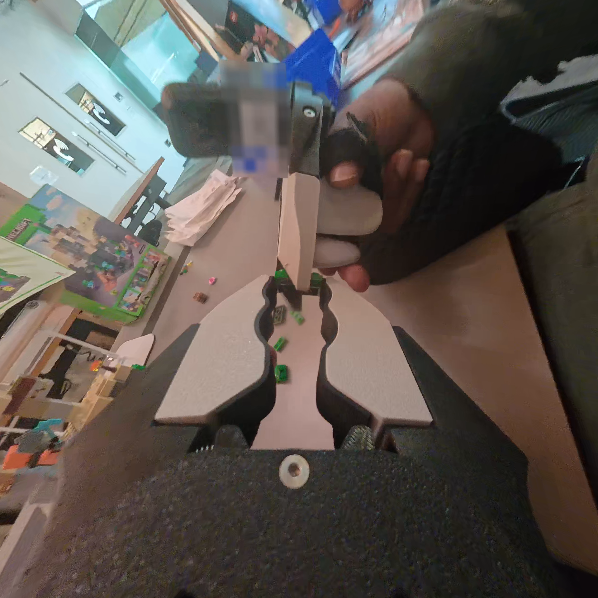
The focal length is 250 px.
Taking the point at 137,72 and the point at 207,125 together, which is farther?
the point at 137,72

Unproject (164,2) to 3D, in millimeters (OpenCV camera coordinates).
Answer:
(-2016, -4444, 3754)

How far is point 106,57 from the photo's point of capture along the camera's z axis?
4510 mm

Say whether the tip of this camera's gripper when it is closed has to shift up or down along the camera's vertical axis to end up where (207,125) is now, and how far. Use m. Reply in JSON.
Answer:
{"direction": "up", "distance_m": 0.112}

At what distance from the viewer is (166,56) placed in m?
4.645

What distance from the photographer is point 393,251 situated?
22.2cm

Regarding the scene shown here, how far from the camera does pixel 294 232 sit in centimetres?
11.8

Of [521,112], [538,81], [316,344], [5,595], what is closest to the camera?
[316,344]

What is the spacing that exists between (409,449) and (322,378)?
0.087ft

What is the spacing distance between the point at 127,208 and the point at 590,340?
214.5cm

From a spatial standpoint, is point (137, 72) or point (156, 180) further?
point (137, 72)

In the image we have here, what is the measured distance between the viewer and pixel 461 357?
171 mm

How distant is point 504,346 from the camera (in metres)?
0.160

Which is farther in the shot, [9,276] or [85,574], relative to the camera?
[9,276]

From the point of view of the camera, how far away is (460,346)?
174 millimetres

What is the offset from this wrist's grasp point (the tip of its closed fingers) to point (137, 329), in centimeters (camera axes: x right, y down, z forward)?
(-36.0, 7.8, 41.7)

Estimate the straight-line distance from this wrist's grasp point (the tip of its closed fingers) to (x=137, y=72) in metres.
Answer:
6.911

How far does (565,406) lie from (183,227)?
0.651 m

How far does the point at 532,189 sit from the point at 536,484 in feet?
0.631

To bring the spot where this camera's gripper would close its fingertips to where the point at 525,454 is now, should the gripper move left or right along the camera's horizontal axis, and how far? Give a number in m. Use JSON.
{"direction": "right", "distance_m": 0.121}

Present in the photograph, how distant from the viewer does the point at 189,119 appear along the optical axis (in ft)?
0.553

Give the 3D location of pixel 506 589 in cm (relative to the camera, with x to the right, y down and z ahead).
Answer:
(3.0, 4.3, 3.7)

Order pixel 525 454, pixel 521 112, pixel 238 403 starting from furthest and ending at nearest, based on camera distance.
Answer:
pixel 521 112 → pixel 525 454 → pixel 238 403

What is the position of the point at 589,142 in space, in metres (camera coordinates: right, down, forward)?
(0.261, -0.141, 0.226)

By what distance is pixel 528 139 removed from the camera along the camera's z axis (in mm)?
198

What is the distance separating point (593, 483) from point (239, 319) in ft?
0.581

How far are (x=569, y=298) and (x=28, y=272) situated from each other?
613mm
